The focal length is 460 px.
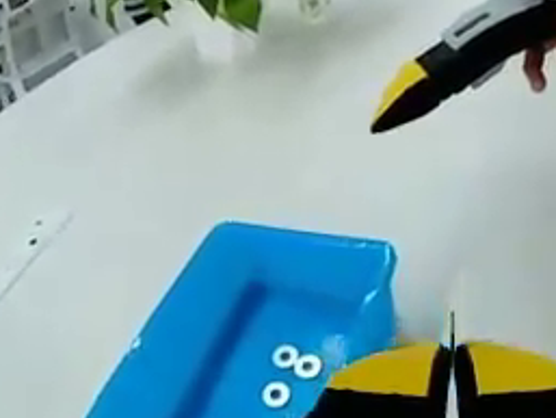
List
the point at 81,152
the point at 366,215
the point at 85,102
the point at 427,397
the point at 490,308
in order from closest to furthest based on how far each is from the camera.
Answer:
the point at 427,397 → the point at 490,308 → the point at 366,215 → the point at 81,152 → the point at 85,102

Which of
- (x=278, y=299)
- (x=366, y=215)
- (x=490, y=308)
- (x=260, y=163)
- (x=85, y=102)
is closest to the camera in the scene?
(x=490, y=308)

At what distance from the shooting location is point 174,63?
2.669 feet

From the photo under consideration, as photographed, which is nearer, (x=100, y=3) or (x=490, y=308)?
(x=490, y=308)

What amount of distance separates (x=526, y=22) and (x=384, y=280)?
171mm

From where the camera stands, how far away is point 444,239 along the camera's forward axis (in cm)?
30.8

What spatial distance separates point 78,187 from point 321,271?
14.31 inches

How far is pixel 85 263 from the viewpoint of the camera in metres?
0.398

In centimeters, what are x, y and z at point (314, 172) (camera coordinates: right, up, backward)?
(3.4, 3.4, -42.0)

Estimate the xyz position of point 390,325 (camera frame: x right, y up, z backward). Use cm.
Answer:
(6.0, -6.7, -25.1)

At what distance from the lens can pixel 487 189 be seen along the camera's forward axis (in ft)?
1.095

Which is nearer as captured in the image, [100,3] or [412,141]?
[412,141]

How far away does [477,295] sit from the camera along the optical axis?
0.858 ft

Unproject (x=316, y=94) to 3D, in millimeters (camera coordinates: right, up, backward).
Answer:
(46, 141, -554)

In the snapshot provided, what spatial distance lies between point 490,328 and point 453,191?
5.38 inches

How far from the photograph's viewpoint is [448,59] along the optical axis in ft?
0.801

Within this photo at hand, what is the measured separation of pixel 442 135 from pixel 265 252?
22.4 cm

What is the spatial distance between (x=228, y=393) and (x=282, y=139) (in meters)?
0.290

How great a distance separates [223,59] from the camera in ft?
2.474

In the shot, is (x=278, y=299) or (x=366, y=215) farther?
(x=366, y=215)

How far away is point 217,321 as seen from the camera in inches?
11.52

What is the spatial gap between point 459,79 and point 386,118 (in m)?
0.051

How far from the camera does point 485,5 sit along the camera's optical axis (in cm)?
23.8
